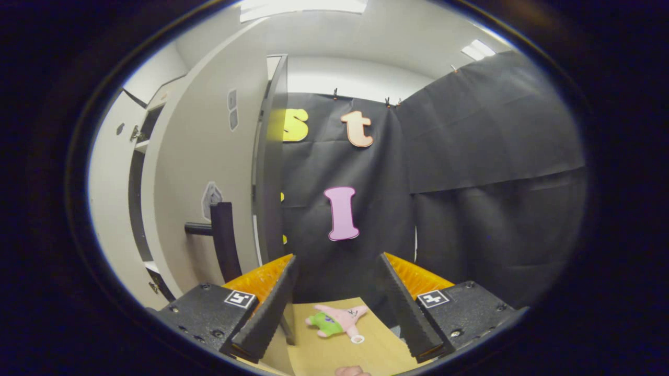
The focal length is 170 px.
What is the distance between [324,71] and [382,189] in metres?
1.085

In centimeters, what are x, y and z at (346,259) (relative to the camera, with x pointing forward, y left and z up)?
(81.2, -5.9, -40.2)

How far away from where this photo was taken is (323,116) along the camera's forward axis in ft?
2.925

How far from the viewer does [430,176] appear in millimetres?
765

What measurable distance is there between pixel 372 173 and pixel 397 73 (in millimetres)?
1172

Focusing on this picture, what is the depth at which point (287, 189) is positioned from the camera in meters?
0.801

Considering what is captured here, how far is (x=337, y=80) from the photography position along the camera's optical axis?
0.959 meters

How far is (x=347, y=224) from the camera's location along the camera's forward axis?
2.660 ft

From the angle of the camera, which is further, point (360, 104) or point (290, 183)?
point (360, 104)

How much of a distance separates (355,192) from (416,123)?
1.926 ft

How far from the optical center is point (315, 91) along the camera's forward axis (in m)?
0.918

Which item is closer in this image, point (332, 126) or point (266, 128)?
point (266, 128)

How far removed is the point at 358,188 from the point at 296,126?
519 millimetres

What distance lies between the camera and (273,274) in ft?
0.348

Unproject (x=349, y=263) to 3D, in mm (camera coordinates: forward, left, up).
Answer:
(814, -79, -429)

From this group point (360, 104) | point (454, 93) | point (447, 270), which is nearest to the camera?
point (454, 93)

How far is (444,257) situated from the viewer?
0.691 meters

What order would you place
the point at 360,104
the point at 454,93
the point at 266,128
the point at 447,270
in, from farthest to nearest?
the point at 360,104
the point at 447,270
the point at 454,93
the point at 266,128

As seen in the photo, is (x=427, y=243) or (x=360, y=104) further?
(x=360, y=104)

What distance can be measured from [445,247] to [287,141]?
1051 mm

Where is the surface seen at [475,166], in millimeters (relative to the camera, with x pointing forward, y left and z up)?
(522, -609, 128)

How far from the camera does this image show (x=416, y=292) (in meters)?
0.074

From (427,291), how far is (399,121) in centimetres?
111.0
